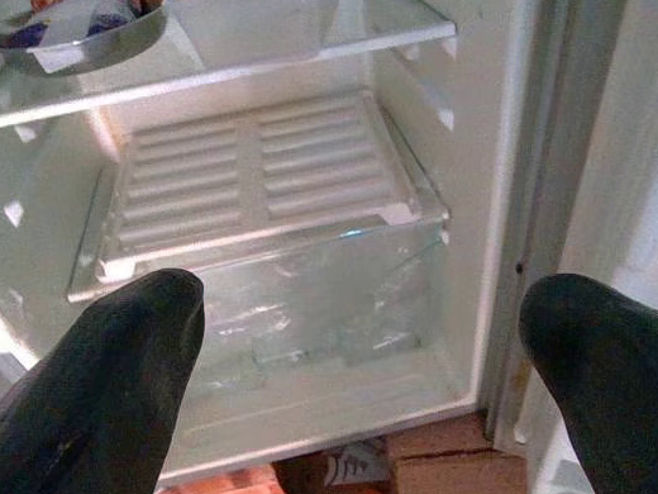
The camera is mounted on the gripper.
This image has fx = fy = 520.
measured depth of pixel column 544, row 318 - 9.1 cm
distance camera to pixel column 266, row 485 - 66.1 cm
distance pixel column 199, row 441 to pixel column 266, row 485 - 12.7 cm
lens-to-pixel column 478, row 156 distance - 40.8 cm
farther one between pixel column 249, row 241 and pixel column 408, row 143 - pixel column 408, row 143
